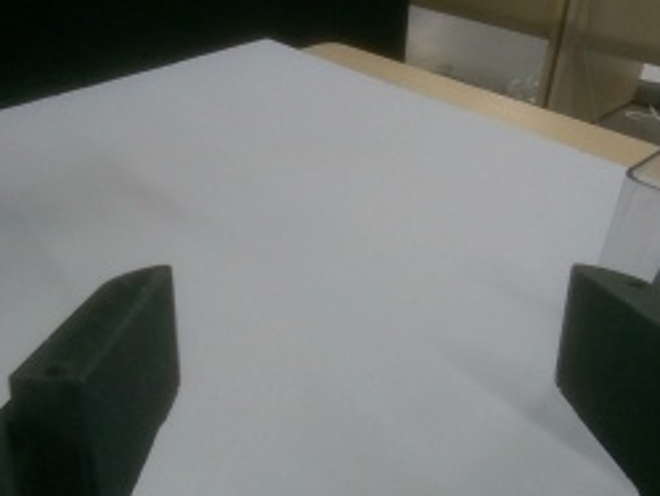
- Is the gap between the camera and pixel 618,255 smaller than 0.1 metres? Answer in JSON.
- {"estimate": false}
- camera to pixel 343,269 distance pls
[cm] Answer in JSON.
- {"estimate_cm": 32.1}
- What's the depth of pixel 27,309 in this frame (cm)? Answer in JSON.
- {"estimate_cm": 29.8}
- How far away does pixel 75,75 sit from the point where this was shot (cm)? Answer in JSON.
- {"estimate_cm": 89.3}
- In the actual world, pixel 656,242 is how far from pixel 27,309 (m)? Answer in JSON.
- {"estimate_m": 0.289}
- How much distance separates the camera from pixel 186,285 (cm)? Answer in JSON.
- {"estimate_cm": 31.2}
